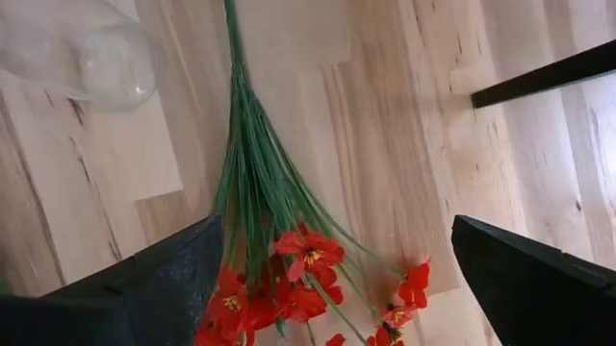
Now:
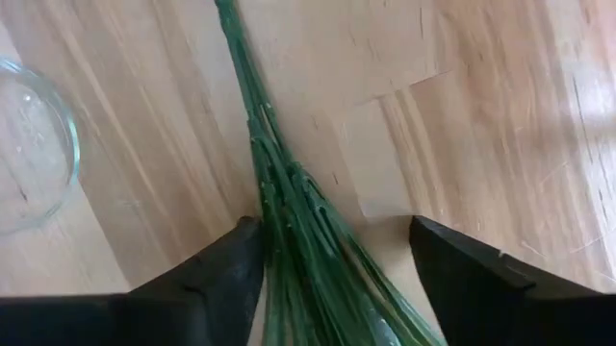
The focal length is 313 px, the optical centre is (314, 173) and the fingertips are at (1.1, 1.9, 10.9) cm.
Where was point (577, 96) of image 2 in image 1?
[418, 83]
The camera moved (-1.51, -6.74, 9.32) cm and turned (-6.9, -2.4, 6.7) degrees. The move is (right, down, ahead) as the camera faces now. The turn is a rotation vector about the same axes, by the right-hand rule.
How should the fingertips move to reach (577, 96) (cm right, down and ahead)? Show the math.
Same point in image 1: (418, 83)
Lens distortion: small
Without the rotation = (418, 83) rotated by (6.9, 2.4, -6.7) degrees = (424, 26)
Parallax in x = 424 - 577 = -153 px
Pixels from centre = 424 - 314 = 110 px
Depth = (focal length × move right - pixels from centre × move ahead) / parallax = (313 × (-1.51) - 110 × 9.32) / (-153) = (-472.63 - 1025.2) / (-153) = -1497.83 / (-153) = 9.8 cm
Right of the camera ≈ 8.4 cm
Down from the camera ≈ -2.5 cm
Offset = (right, down, depth) - fingertips = (8.4, -2.5, 9.8) - (1.1, 1.9, 10.9) = (7.3, -4.4, -1.1) cm
If I closed now, would that point be between the fingertips? no
